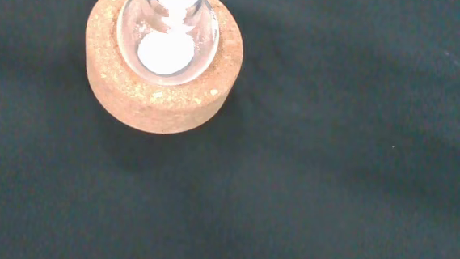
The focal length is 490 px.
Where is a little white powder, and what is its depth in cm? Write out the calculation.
Position in the image: (166, 53)
Opposite edges: (138, 58), (194, 45)
Size in pixels = √((194 - 138)² + (58 - 45)²) = 57 px
True size ≈ 2.8 cm
Distance from the camera = focal length · true size / size in pixels = 490 · 2.8 / 57 = 24.1 cm
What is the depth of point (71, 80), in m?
0.261
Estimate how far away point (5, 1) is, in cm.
27.1
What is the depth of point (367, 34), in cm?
31.7
